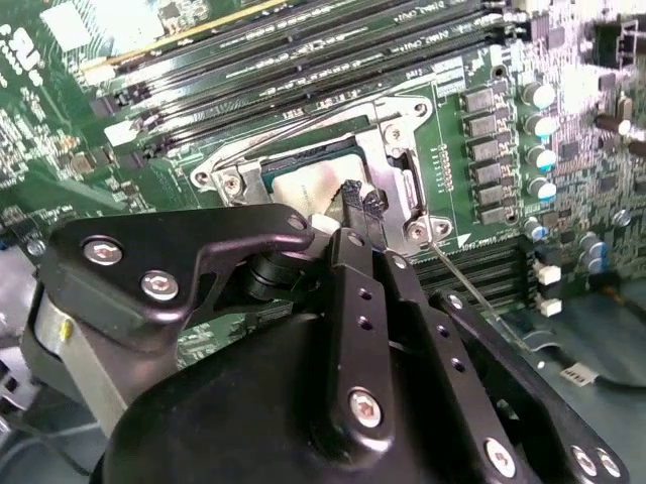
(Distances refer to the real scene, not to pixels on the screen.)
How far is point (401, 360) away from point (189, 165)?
122 millimetres

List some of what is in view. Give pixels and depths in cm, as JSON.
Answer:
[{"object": "cpu", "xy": [308, 184], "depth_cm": 16.4}, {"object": "thin lever rod", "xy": [474, 292], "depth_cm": 19.7}]

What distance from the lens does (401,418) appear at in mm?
72

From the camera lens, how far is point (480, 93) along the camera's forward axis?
0.149 meters

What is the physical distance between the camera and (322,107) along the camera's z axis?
15.6 centimetres

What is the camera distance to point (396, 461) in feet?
0.210

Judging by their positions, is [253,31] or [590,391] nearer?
[253,31]

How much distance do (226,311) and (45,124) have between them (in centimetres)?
12.0

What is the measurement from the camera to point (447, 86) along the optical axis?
0.154 m

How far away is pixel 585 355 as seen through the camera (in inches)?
7.11

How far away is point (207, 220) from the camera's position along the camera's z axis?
9.4cm

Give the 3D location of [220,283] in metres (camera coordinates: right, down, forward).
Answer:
(-0.025, 0.011, 0.098)

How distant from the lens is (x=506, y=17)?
0.445ft

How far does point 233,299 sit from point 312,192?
0.073 m

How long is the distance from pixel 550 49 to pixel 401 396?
0.143 meters

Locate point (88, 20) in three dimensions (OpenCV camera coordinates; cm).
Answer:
(-8.3, -7.8, 14.0)

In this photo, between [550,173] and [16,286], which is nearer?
[550,173]

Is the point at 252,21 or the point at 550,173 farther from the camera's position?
the point at 550,173
